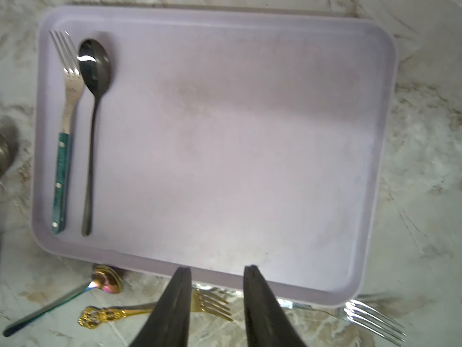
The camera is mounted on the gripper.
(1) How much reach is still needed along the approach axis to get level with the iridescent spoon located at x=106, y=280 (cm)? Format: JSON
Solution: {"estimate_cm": 10.0}
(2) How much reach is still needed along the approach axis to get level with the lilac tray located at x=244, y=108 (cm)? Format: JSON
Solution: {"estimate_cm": 16.3}
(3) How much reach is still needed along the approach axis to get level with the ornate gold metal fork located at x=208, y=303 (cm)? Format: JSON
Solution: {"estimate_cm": 8.9}
